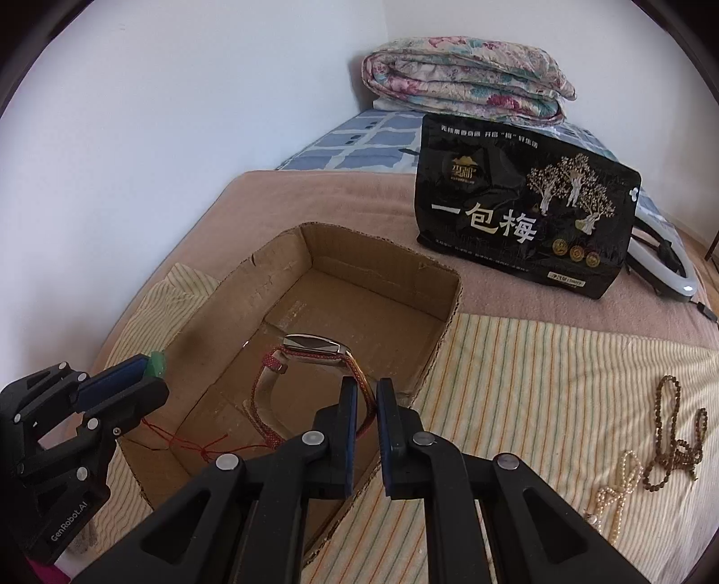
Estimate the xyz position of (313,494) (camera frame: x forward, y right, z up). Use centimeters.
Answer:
(6.5, -1.4, -5.2)

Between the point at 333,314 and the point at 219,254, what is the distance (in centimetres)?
21.7

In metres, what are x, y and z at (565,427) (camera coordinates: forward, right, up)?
(0.163, 0.163, -0.093)

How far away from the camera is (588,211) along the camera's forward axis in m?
0.187

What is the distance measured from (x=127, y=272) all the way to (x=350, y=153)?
0.512m

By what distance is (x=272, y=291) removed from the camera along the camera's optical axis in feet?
0.854

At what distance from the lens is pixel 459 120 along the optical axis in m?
0.205

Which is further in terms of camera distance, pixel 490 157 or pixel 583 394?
pixel 490 157

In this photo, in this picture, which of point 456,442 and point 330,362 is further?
point 456,442

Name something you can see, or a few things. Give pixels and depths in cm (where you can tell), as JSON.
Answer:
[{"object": "brown-strapped wristwatch", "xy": [310, 348], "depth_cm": 12.3}, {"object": "white ring light", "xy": [665, 265]}, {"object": "open cardboard box", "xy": [450, 288], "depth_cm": 20.3}, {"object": "black snack bag", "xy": [521, 216], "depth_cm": 22.8}]

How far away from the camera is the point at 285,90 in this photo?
1.652ft

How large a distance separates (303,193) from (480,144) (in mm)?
297

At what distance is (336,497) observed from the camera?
6.4 cm

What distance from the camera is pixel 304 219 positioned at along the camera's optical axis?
37.3 centimetres

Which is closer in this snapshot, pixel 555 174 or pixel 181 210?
pixel 555 174

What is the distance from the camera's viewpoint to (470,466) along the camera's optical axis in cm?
6.9

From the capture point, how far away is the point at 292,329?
24.7 centimetres

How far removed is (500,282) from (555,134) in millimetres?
902
